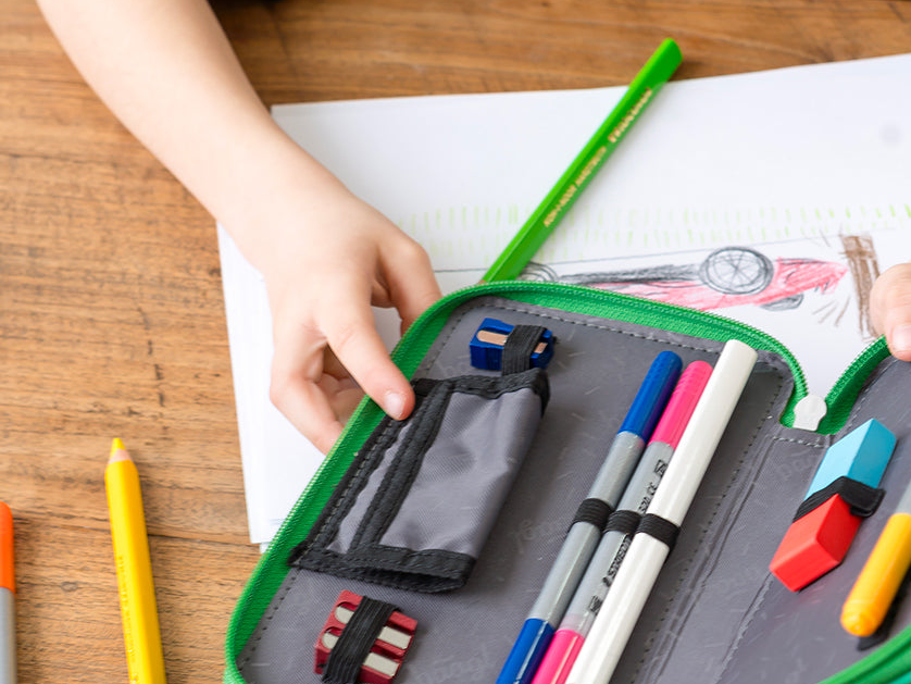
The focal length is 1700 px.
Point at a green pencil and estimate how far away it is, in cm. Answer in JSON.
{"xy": [585, 164], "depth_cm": 81.3}
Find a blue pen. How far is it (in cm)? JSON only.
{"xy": [581, 543], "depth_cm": 61.1}
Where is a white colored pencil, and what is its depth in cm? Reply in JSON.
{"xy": [652, 548], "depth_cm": 60.3}
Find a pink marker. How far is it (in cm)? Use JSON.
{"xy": [603, 564], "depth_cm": 60.4}
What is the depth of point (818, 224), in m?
0.788
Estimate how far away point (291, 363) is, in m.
0.707
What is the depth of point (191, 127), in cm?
79.1
